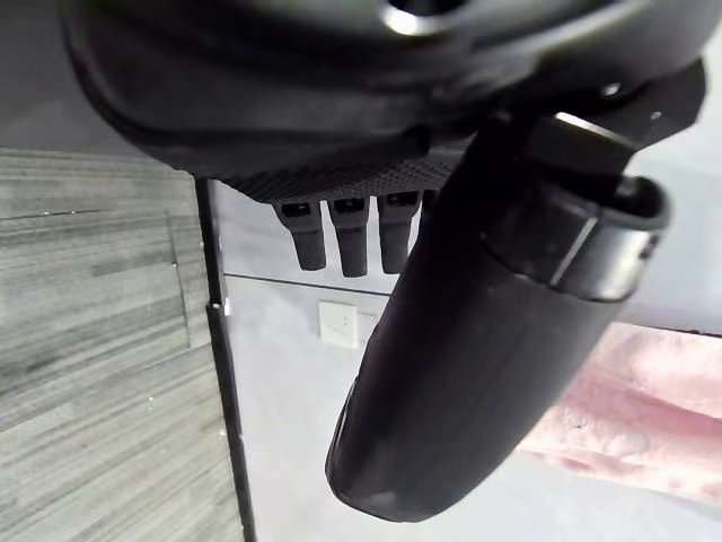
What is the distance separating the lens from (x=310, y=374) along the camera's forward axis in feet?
2.479

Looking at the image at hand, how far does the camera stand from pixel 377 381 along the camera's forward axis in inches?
2.52

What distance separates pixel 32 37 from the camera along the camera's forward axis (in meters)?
0.144

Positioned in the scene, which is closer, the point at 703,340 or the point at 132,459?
the point at 703,340

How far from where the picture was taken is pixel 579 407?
408 millimetres

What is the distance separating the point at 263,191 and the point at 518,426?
7.8 centimetres

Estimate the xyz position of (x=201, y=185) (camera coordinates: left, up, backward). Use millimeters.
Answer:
(410, 229, -792)

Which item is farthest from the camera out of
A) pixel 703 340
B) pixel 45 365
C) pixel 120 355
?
pixel 120 355

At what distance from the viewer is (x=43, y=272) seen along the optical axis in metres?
0.568

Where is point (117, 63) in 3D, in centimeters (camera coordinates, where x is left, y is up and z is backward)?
(3.5, 3.0, -4.6)

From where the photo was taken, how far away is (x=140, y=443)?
2.517ft

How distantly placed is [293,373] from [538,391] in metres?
0.779

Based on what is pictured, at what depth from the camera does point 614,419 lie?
393mm

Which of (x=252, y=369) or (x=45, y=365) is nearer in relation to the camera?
(x=45, y=365)

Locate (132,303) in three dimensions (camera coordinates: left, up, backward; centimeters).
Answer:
(50.8, -3.8, -70.6)

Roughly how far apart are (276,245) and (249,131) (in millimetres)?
698

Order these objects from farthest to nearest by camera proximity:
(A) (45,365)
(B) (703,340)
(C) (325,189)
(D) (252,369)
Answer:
(D) (252,369)
(A) (45,365)
(B) (703,340)
(C) (325,189)

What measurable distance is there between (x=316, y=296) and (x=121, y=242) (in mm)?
392

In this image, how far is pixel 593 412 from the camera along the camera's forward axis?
1.315 ft

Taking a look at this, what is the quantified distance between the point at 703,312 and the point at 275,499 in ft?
3.288

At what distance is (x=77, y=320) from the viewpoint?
62.2 centimetres

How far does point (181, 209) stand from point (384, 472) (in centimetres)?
85.0

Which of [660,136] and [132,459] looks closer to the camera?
[660,136]
